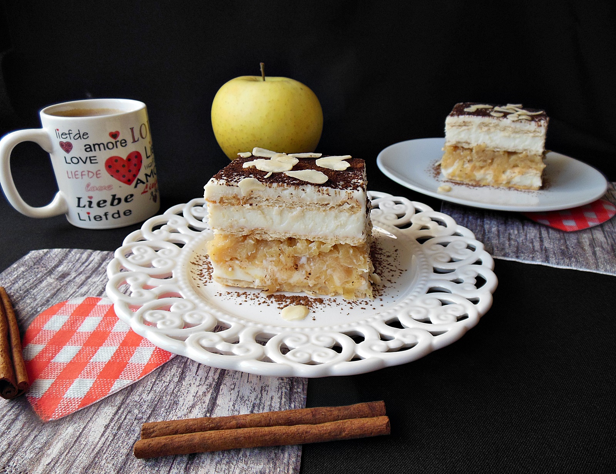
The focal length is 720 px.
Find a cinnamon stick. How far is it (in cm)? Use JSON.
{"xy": [260, 436], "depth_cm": 28.2}
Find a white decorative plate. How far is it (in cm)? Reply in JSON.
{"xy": [334, 327], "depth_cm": 32.7}
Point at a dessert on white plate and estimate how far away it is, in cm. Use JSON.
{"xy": [291, 224], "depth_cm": 35.8}
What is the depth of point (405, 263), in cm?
39.2
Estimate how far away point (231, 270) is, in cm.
36.8
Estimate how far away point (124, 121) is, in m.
0.432
